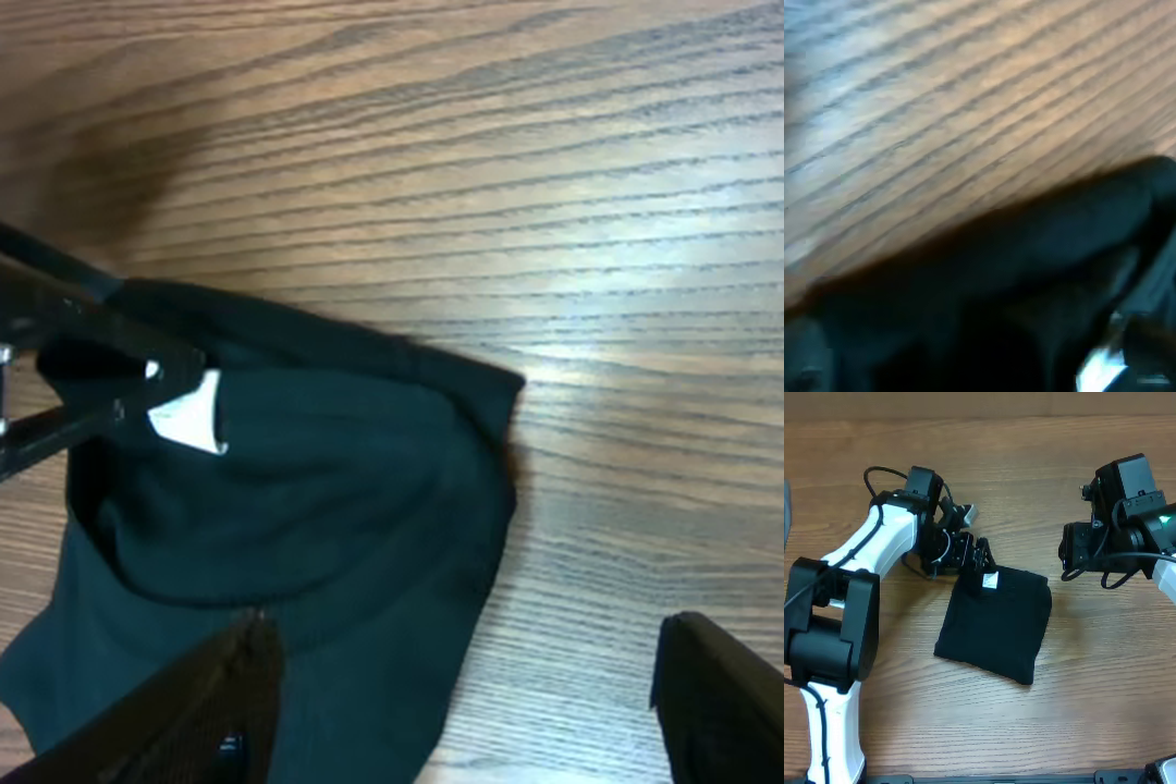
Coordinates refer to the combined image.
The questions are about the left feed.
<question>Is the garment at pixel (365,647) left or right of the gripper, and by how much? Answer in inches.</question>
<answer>1.6 in left</answer>
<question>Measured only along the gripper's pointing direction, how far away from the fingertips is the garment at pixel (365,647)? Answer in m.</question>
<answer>approx. 0.143 m</answer>
